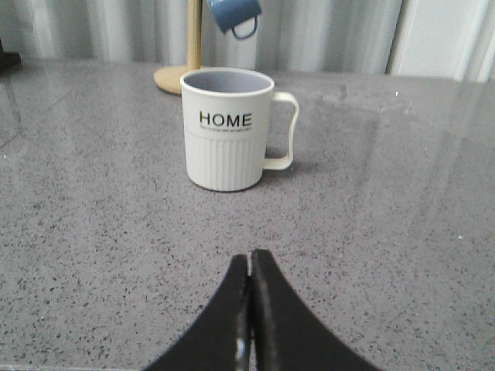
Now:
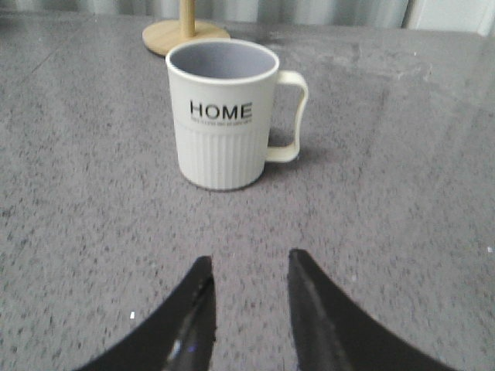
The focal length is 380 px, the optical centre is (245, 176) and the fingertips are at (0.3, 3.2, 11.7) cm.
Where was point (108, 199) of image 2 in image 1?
[125, 197]
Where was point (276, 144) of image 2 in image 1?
[272, 157]
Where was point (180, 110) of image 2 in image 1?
[191, 120]
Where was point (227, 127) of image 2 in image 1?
[231, 133]
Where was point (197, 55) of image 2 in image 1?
[205, 77]
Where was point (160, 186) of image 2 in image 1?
[171, 188]
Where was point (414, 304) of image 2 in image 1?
[392, 274]
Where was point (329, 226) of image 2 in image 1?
[319, 219]
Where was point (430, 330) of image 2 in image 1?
[406, 293]
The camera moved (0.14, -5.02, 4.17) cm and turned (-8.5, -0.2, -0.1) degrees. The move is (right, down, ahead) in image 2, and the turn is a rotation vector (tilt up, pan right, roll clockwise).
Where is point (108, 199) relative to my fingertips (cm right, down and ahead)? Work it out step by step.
Match in image 1: (125, 197)
Lens distortion: small
With the camera's turn undone = (125, 197) rotated by (8.5, 0.2, 0.1) degrees = (126, 140)
Disparity in y = 140 − 199 = -59 px
Pixels from centre = 140 − 176 = -36 px
Depth = (focal length × move down − pixels from centre × move ahead) ÷ disparity = (380 × (-5.02) − (-36) × 4.17) ÷ (-59) = (-1907.6 − (-150.12)) ÷ (-59) = -1757.48 ÷ (-59) = 29.8 cm
Right of the camera = (x − centre x) × depth ÷ focal length = (108 − 245) × 29.8 ÷ 380 = -10.7 cm
Down from the camera = (y − centre y) × depth ÷ focal length = (199 − 176) × 29.8 ÷ 380 = 1.8 cm
Offset = (right, down, depth) − fingertips = (-10.7, 1.8, 29.8) − (0.3, 3.2, 11.7) = (-11.0, -1.4, 18.1) cm
Between the fingers? no
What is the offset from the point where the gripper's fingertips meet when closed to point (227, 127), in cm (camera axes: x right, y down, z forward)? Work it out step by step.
Match in image 1: (231, 133)
Lens distortion: small
With the camera's turn undone = (231, 133) rotated by (8.5, 0.2, 0.1) degrees = (232, 74)
Disparity in y = 74 − 127 = -53 px
Pixels from centre = 74 − 176 = -102 px
Depth = (focal length × move down − pixels from centre × move ahead) ÷ disparity = (380 × (-5.02) − (-102) × 4.17) ÷ (-53) = (-1907.6 − (-425.34)) ÷ (-53) = -1482.26 ÷ (-53) = 28.0 cm
Right of the camera = (x − centre x) × depth ÷ focal length = (227 − 245) × 28.0 ÷ 380 = -1.3 cm
Down from the camera = (y − centre y) × depth ÷ focal length = (127 − 176) × 28.0 ÷ 380 = -3.6 cm
Offset = (right, down, depth) − fingertips = (-1.3, -3.6, 28.0) − (0.3, 3.2, 11.7) = (-1.6, -6.8, 16.3) cm
Between the fingers? no
